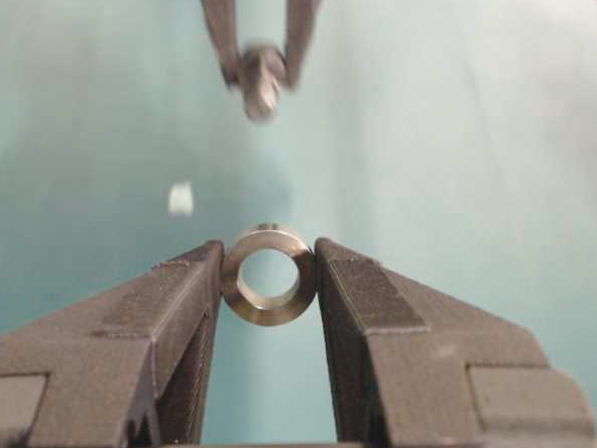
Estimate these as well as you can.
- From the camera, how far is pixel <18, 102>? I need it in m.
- 0.348 m
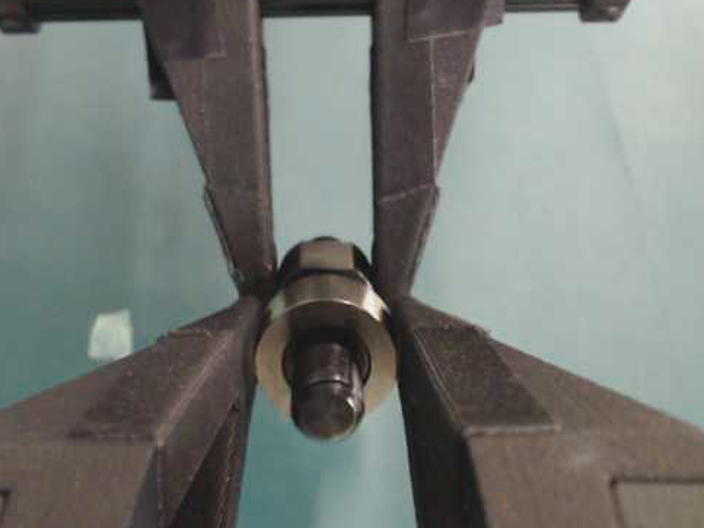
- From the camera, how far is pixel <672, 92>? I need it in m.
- 0.369 m
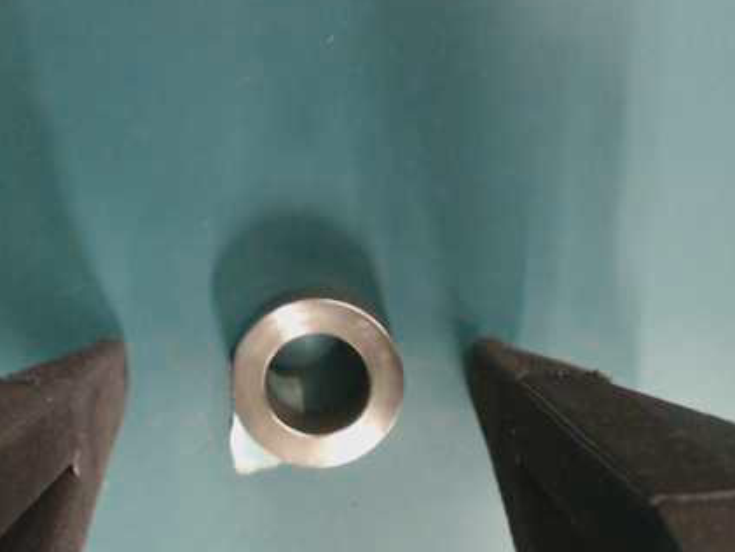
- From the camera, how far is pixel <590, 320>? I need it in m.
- 0.161 m
